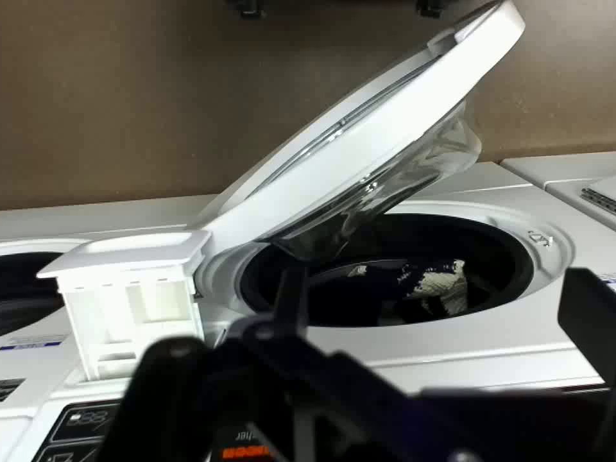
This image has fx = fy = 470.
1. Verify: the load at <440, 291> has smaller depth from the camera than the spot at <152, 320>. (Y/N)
N.
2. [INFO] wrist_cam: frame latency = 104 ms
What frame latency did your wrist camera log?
104 ms
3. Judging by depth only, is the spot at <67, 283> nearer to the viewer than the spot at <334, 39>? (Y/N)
Y.
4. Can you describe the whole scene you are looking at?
A white washing machine stands against a brown wall with its round door open, and patterned fabric can be seen inside the dark drum. A white compartment is pulled out on the left, and parts of other white machines show on both sides. Blurry black parts, likely your gripper, cover some of the lower part of the view.
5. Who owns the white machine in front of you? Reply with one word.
Unknown
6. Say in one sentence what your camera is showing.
An open white washing machine with some fabric in its dark drum and its white drawer pulled out.
